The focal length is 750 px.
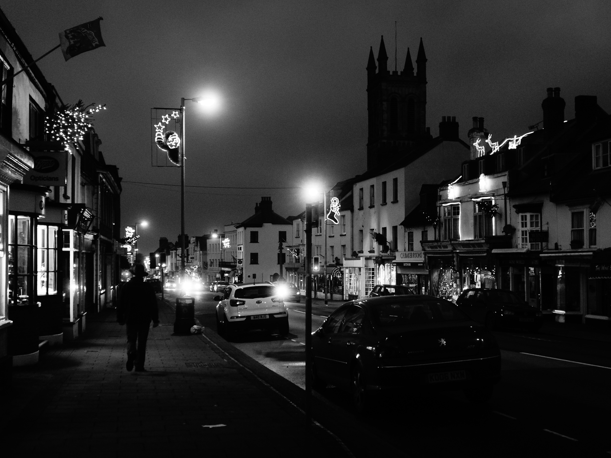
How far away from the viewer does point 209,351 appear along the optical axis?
18458 millimetres

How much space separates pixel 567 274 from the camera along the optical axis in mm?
32288

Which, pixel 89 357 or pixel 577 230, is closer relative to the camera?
pixel 89 357

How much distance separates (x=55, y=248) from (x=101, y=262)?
76.2 ft

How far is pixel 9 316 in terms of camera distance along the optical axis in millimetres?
14636

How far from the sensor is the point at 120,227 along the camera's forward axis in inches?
2435

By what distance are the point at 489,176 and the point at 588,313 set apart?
1067 centimetres

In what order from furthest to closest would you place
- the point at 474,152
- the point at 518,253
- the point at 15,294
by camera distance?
the point at 474,152 > the point at 518,253 > the point at 15,294

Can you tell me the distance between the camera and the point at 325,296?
199ft

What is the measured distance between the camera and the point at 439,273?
1805 inches

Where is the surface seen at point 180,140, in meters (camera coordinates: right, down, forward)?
(-4.45, -3.14, 27.00)

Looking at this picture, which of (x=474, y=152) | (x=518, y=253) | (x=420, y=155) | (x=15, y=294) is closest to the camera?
(x=15, y=294)

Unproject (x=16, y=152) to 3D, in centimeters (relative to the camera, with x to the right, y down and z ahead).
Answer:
(-384, -102, 1021)

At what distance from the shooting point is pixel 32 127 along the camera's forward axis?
2016 cm

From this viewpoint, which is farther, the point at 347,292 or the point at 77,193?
the point at 347,292

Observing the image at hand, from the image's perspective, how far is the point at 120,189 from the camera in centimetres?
5875

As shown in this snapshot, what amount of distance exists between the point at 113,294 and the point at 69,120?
34.0 m

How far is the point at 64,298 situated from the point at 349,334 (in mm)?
13156

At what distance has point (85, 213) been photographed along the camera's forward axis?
26925mm

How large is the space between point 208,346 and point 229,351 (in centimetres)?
159

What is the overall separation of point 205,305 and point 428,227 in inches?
642

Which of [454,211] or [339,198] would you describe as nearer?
[454,211]

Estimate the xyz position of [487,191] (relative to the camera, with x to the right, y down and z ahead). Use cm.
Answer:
(962, -196, 3935)
